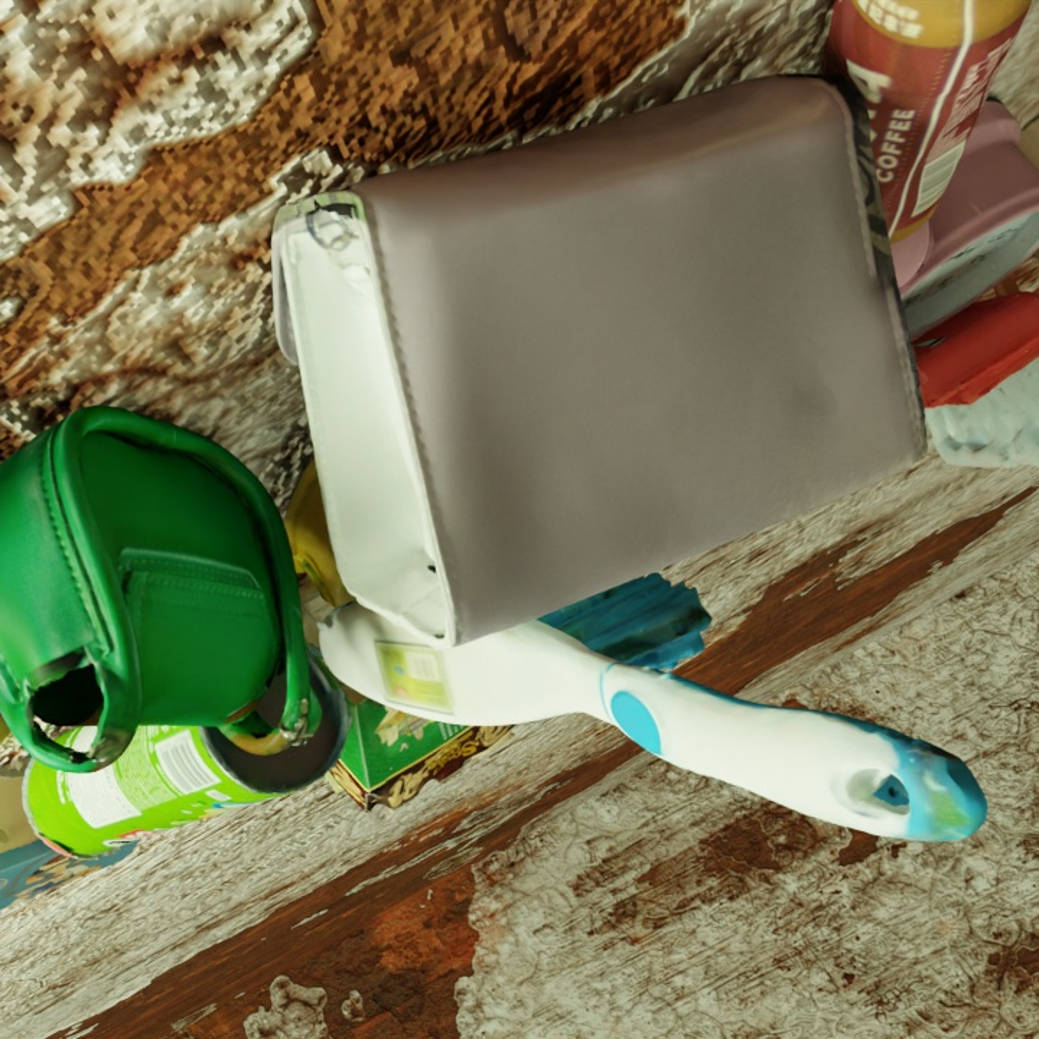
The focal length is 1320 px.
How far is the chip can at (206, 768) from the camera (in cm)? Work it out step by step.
Opposite edges: (31, 827), (347, 706)
True span parallel to the image plane ≈ 16.0 cm
Span in the image = √((347 − 31)² + (827 − 706)²) = 338 px
Depth = focal length × true span ÷ span in the image = 1320 × 16.0 ÷ 338 = 62.5 cm
